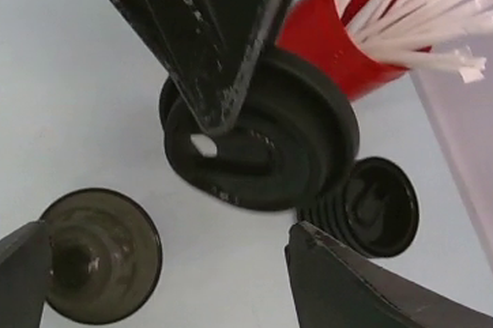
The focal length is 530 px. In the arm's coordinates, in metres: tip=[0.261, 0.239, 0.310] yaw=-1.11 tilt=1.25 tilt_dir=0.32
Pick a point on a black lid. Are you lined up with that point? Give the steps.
Black lid: at (105, 241)
Spot straight below the gripper: (25, 311)
Gap right in the image ≈ 0.055 m
Gap up in the image ≈ 0.055 m
Image right, in the arm's axes = (cos(yaw), sin(yaw)) = (cos(-1.11), sin(-1.11)) = (0.445, -0.896)
Image up, in the arm's axes = (-sin(yaw), cos(yaw)) = (0.896, 0.445)
Move = gap right · image right + gap up · image up = 0.055 · (0.445, -0.896) + 0.055 · (0.896, 0.445) = (0.074, -0.025) m
New position = tip + move = (0.261, 0.239) + (0.074, -0.025) = (0.335, 0.214) m
Length of the move = √(0.074² + (-0.025)²) = 0.078 m
Lined up (within 0.02 m)? 0.078 ≥ 0.02, so no
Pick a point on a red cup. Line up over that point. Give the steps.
Red cup: at (315, 34)
Spot straight below the gripper: (25, 311)
Gap right in the image ≈ 0.187 m
Gap up in the image ≈ 0.208 m
Image right, in the arm's axes = (cos(yaw), sin(yaw)) = (cos(-1.11), sin(-1.11)) = (0.445, -0.896)
Image up, in the arm's axes = (-sin(yaw), cos(yaw)) = (0.896, 0.445)
Move = gap right · image right + gap up · image up = 0.187 · (0.445, -0.896) + 0.208 · (0.896, 0.445) = (0.270, -0.075) m
New position = tip + move = (0.261, 0.239) + (0.270, -0.075) = (0.531, 0.164) m
Length of the move = √(0.270² + (-0.075)²) = 0.280 m
Already lined up (within 0.02 m)? 0.280 ≥ 0.02, so no
